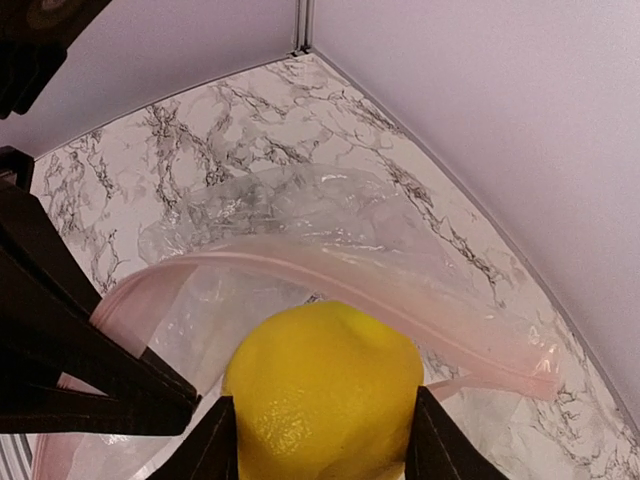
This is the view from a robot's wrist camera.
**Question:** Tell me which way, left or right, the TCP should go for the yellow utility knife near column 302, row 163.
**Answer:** The camera can't see the yellow utility knife from here.

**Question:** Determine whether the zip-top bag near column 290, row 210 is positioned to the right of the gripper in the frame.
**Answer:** no

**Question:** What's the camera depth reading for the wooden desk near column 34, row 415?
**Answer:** The camera can't see the wooden desk from here.

